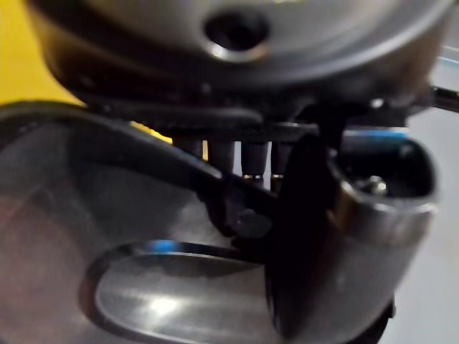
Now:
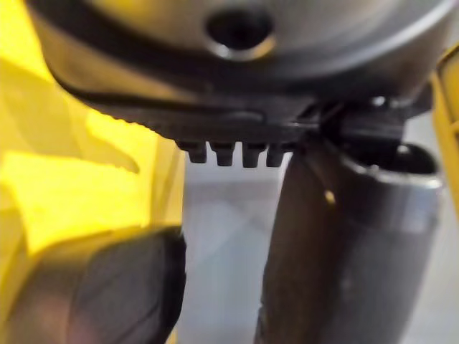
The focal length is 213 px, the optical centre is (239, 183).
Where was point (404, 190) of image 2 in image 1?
moved
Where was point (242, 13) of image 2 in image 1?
on the gripper
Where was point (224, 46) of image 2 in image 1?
moved
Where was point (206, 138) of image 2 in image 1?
on the gripper
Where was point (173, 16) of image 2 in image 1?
moved
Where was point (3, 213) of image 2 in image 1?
out of view
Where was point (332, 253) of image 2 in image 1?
on the gripper
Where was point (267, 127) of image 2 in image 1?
on the gripper
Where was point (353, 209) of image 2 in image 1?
on the gripper
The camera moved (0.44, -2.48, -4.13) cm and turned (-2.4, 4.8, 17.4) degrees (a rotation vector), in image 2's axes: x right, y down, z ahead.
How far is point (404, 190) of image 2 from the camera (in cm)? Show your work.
Same point in image 1: it moved, so can't triangulate
Depth by eye: about 3.9 cm
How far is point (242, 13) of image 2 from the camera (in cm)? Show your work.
Same point in image 1: it moves with the camera, so can't triangulate
Depth by eye: about 3.8 cm
